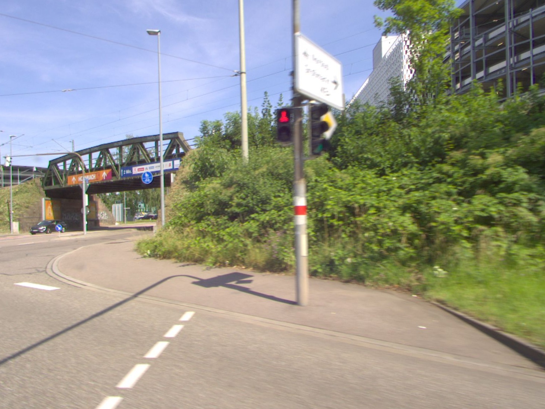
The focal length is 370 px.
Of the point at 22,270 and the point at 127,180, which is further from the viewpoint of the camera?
the point at 127,180

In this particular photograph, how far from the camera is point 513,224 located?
24.1ft

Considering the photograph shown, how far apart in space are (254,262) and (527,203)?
6266 mm

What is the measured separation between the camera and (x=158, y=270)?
9.81 metres

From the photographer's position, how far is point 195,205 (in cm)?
1270

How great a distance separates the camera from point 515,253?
6431mm

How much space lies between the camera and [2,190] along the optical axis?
50.5m

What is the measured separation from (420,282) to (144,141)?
32.9 m

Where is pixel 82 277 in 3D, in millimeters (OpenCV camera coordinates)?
(-4692, 1746, 8911)

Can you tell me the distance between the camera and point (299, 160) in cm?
1223

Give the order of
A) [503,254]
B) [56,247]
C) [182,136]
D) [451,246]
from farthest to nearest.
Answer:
[182,136] > [56,247] > [451,246] > [503,254]

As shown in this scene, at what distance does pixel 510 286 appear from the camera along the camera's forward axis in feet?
19.2

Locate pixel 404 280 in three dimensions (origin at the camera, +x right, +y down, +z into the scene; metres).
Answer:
(2.62, 1.45, 7.32)

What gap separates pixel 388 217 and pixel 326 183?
293 cm

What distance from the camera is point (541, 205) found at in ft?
24.8

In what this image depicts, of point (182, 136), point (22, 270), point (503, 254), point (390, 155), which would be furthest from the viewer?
point (182, 136)

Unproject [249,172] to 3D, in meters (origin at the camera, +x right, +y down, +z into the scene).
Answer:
(-0.74, -1.00, 11.87)

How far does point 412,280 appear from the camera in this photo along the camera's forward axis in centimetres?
717

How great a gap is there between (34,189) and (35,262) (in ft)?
133

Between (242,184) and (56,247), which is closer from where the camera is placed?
(242,184)

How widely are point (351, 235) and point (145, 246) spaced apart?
7541 mm

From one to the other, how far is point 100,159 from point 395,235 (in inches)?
1517
